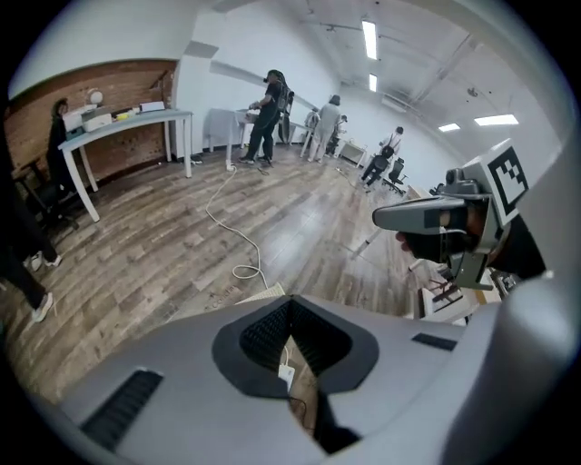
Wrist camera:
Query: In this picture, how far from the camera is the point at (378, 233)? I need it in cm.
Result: 134 cm.
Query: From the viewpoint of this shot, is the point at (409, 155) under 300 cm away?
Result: Nope.
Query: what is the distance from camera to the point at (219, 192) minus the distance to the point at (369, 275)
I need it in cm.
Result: 17 cm.
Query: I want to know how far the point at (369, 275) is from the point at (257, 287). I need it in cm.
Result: 99 cm.
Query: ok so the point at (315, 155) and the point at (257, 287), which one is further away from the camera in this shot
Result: The point at (315, 155).
